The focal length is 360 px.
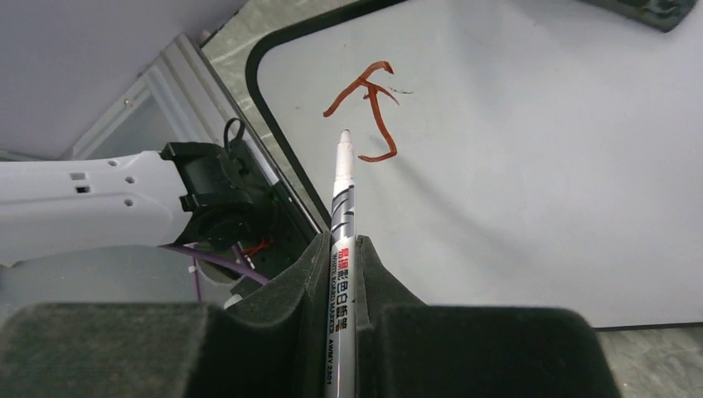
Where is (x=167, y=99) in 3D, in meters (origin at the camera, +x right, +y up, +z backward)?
(-0.269, 0.139, -0.506)

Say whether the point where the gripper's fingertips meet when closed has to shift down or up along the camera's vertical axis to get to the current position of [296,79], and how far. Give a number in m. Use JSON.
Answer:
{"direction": "up", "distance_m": 0.074}

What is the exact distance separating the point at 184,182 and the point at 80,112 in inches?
14.63

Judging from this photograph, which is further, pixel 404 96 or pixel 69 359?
pixel 404 96

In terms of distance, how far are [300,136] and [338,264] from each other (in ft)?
0.324

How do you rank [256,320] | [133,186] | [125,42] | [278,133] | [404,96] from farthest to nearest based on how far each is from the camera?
1. [125,42]
2. [133,186]
3. [278,133]
4. [404,96]
5. [256,320]

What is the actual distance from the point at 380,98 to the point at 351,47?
1.11 inches

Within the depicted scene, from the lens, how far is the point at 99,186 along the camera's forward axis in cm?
24.1

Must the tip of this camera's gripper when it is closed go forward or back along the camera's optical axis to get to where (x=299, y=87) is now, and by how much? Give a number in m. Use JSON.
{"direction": "forward", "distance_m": 0.023}

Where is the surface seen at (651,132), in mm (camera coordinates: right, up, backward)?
(152, 34, -184)

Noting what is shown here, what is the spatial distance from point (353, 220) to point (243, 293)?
1.094 ft

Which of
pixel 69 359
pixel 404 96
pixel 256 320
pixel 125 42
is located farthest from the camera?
pixel 125 42

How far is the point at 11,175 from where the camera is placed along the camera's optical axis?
20.9 centimetres

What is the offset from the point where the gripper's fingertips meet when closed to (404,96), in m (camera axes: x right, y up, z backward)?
(0.028, 0.067, -0.022)

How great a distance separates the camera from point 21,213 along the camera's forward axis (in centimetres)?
20.5

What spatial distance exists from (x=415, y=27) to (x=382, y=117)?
0.047 meters

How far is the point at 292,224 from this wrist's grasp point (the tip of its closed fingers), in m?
0.272

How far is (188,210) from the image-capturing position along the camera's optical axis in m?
0.282

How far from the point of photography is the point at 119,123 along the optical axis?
20.88 inches

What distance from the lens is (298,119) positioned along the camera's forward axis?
0.185m

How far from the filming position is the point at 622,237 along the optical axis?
218mm

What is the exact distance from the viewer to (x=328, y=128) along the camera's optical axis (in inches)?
7.40

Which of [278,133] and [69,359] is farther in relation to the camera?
[278,133]

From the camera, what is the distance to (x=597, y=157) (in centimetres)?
19.8

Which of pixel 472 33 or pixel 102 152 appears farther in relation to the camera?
pixel 102 152

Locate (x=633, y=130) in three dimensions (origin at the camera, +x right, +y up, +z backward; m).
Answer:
(0.143, 0.035, -0.185)

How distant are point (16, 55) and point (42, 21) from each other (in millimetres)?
55
